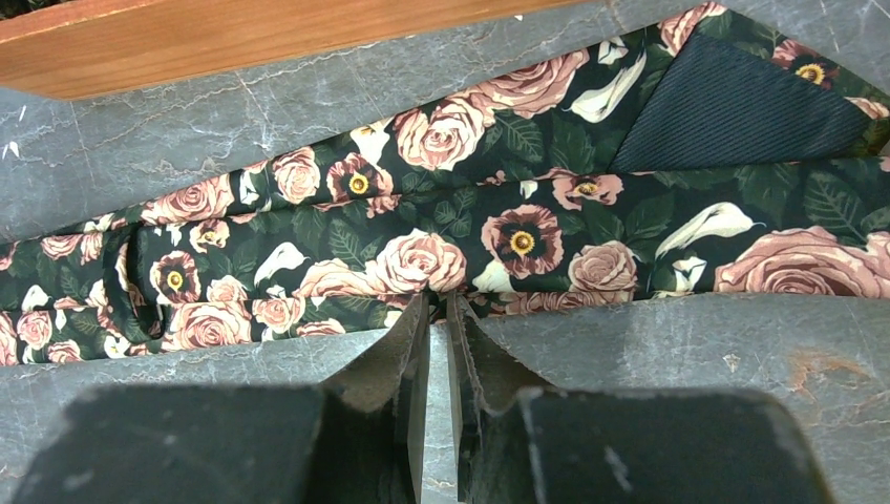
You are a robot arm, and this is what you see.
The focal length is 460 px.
Check which is nearer my gripper tips — the cloth near x=653, y=168 or the wooden tray near x=87, y=47. Answer in JSON.

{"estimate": "cloth"}

